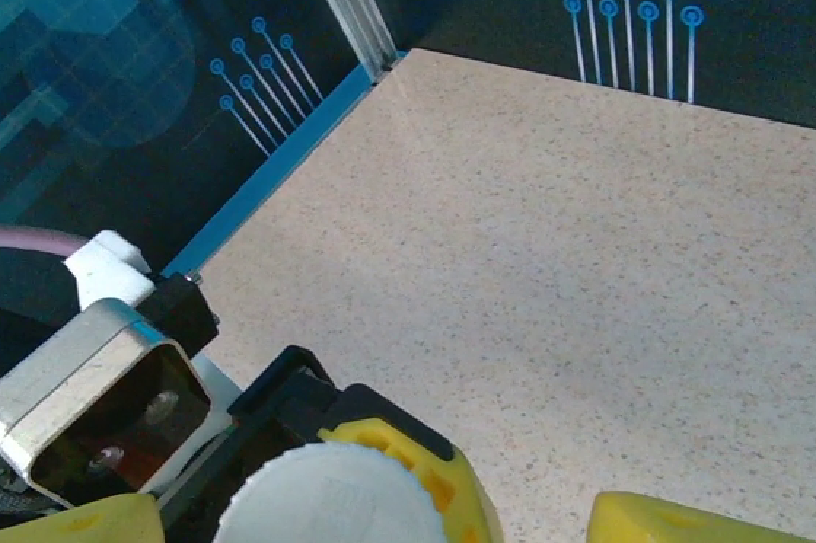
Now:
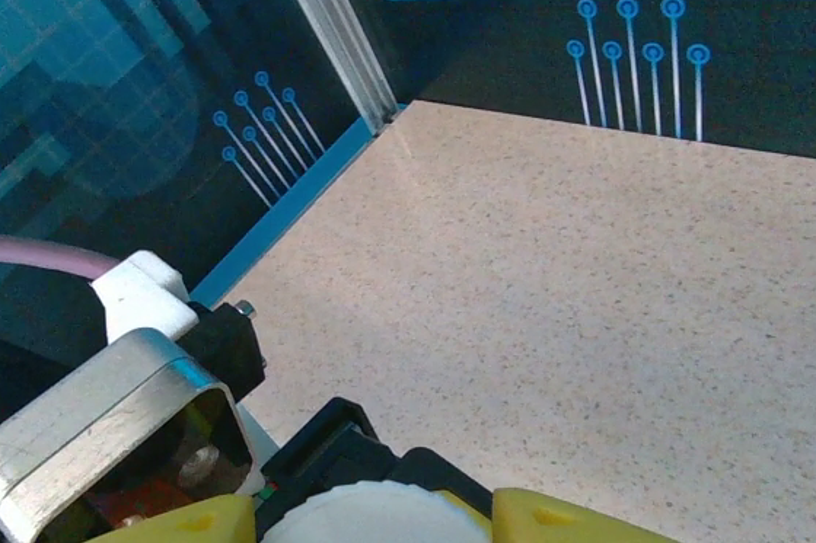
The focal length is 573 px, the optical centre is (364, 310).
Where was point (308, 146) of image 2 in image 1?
[306, 94]
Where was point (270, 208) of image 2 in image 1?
[268, 157]
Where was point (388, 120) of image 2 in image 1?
[387, 68]
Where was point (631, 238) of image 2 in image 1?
[614, 200]
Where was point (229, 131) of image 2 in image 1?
[226, 80]
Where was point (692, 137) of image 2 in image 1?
[684, 99]
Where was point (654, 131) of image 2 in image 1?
[648, 91]
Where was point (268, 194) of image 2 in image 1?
[266, 143]
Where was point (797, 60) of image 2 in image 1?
[787, 26]
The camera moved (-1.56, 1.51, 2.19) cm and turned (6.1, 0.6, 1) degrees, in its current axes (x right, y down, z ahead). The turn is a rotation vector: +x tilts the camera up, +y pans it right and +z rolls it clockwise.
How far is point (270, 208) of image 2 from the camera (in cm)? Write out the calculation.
In image 1: (268, 157)
Lens distortion: small
Without the rotation = (268, 157) rotated by (-6.1, -0.6, -1) degrees = (262, 222)
Disparity in y = 222 - 208 = 14 px
Pixels from centre = 222 - 310 = -88 px
Depth = (focal length · move down - pixels from centre · move ahead) / disparity = (573 · 1.51 - (-88) · 2.19) / 14 = (865.23 - (-192.72)) / 14 = 1057.95 / 14 = 75.6 cm
